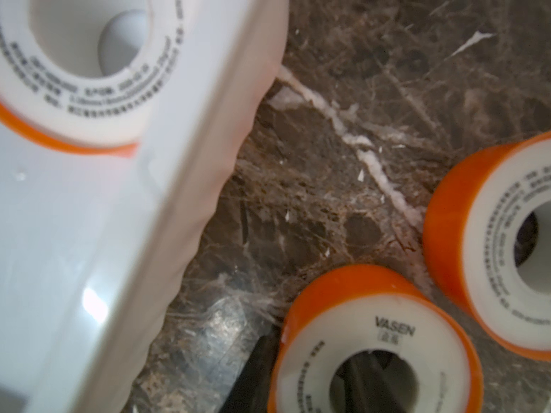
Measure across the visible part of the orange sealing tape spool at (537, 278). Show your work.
Real span ≈ 7.1 cm
Edges: (537, 136), (537, 359)
Span in the image = 359 - 136 = 223 px
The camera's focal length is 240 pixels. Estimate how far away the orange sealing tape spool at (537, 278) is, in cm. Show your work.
Depth = focal length * real span / span in the image = 240 * 7.1 / 223 = 7.6 cm
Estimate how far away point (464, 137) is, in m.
0.10
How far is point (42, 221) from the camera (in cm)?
9.1
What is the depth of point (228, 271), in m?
0.10
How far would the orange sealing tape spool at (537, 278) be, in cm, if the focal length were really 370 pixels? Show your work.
Depth = focal length * real span / span in the image = 370 * 7.1 / 223 = 11.8 cm
